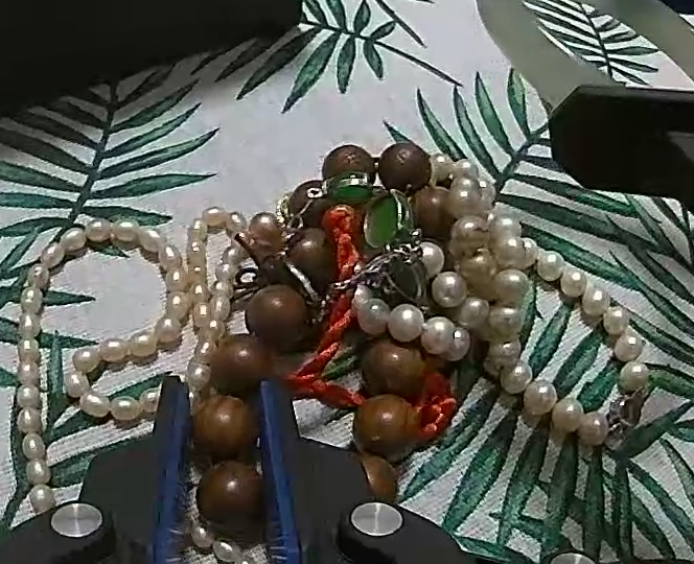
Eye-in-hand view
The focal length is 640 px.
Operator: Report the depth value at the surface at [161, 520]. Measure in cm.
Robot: The camera's distance to the surface at [161, 520] comes out to 8.0 cm.
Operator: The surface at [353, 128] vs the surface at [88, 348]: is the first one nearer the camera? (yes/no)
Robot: No
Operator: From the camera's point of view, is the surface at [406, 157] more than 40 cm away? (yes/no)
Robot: No
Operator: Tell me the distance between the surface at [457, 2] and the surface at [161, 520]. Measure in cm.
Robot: From the surface at [457, 2] to the surface at [161, 520] it is 22.5 cm.
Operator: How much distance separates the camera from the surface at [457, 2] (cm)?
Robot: The surface at [457, 2] sits 23.9 cm from the camera.
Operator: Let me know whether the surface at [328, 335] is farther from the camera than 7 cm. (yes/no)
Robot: Yes
